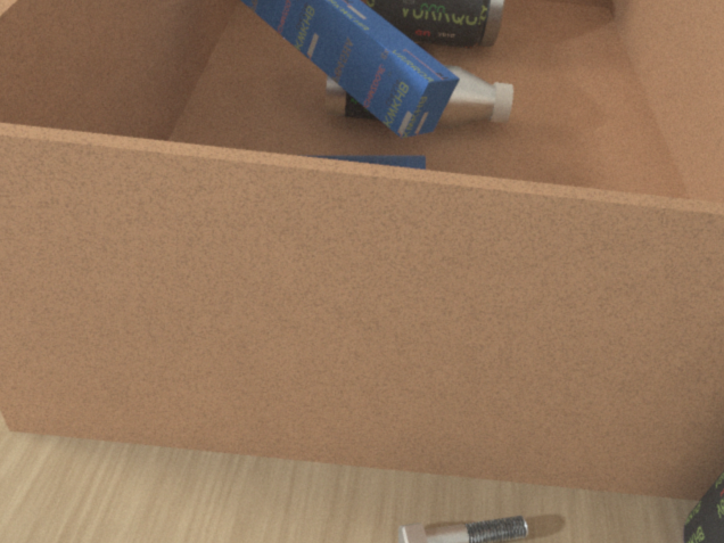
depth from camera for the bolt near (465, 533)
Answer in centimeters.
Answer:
30.7 centimeters
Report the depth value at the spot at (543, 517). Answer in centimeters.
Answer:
32.8 centimeters
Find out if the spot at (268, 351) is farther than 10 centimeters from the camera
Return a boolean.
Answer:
true
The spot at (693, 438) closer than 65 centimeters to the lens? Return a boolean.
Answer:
true
